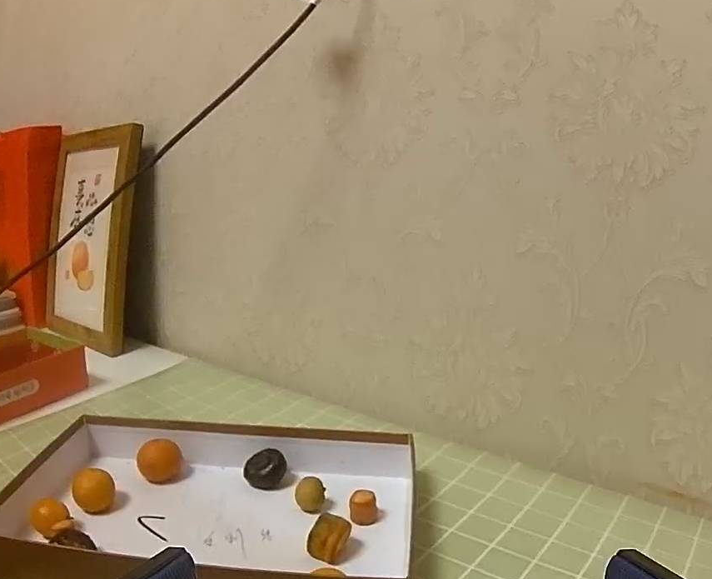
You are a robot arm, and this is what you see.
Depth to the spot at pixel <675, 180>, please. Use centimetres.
That's 48.7 centimetres.
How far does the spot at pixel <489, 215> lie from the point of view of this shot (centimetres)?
The depth is 60.1 centimetres.
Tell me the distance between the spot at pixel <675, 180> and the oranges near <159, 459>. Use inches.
Estimated: 20.3 inches.
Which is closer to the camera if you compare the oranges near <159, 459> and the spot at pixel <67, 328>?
Pretty sure it's the oranges near <159, 459>.
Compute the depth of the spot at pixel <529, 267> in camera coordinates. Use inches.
Roughly 22.9 inches.
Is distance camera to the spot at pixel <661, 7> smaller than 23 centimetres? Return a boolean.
False
